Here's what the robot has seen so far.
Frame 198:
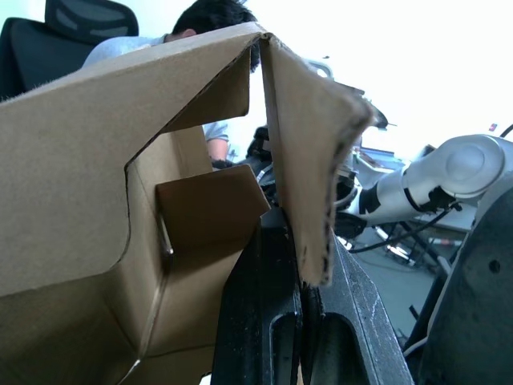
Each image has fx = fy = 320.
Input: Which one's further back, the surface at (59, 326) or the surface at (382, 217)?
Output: The surface at (382, 217).
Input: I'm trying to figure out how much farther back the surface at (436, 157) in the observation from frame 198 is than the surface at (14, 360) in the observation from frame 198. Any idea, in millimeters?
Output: ~253 millimeters.
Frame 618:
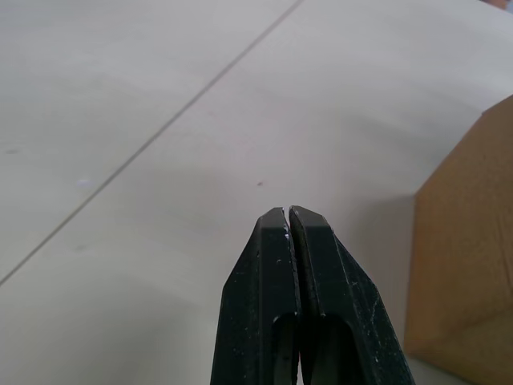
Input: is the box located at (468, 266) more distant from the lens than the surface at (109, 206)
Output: No.
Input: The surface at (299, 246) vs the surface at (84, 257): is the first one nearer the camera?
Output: Yes.
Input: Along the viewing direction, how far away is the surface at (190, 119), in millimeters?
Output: ~199 millimeters.
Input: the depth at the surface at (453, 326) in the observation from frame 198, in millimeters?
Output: ~295 millimeters.
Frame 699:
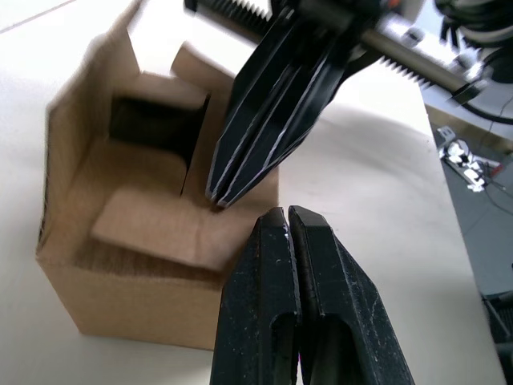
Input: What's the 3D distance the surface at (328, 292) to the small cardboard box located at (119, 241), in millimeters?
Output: ~58 millimeters.
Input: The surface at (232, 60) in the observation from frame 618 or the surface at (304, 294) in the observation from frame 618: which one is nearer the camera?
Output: The surface at (304, 294) in the observation from frame 618.
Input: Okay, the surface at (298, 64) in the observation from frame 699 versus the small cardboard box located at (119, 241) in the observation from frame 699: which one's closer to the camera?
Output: The small cardboard box located at (119, 241) in the observation from frame 699.
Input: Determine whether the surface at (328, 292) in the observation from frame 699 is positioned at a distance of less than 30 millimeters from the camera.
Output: No.
